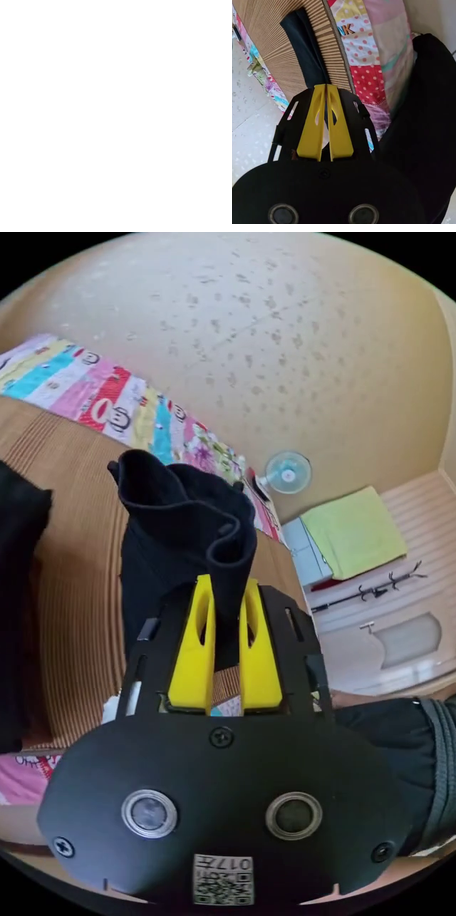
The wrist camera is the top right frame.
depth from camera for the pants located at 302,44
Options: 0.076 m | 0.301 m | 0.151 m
0.301 m
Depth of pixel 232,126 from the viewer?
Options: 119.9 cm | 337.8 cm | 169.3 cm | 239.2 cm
119.9 cm
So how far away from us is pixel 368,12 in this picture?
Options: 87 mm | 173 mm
173 mm
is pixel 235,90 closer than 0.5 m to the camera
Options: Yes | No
No
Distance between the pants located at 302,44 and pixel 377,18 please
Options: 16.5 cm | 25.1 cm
25.1 cm
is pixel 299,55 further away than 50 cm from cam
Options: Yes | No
No
